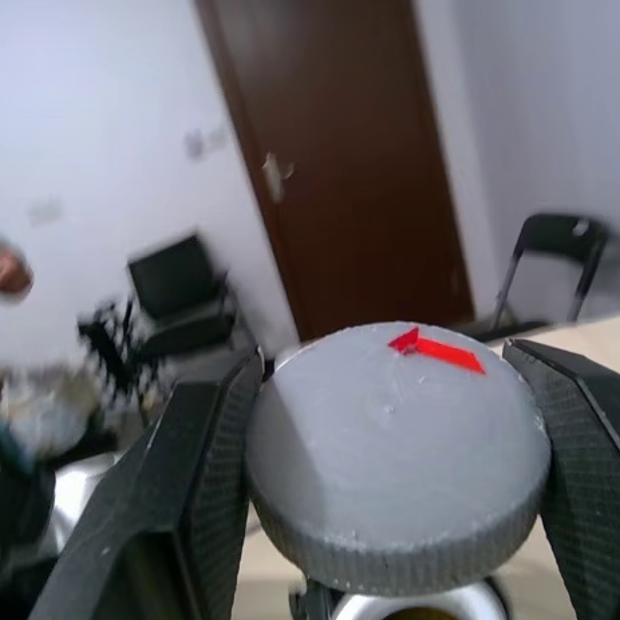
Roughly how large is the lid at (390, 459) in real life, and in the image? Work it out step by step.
Physical size ≈ 4.6 cm
Endpoints: (248, 473), (549, 444)
Size in pixels = √((549 − 248)² + (473 − 444)²) = 302 px
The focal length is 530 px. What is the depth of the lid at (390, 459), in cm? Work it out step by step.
Depth = focal length × physical size / size in pixels = 530 × 4.6 / 302 = 8.1 cm
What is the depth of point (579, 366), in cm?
8.3
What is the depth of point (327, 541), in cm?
7.0
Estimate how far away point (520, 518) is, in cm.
7.3
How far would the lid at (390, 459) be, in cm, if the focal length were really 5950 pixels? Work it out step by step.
Depth = focal length × physical size / size in pixels = 5950 × 4.6 / 302 = 90.6 cm
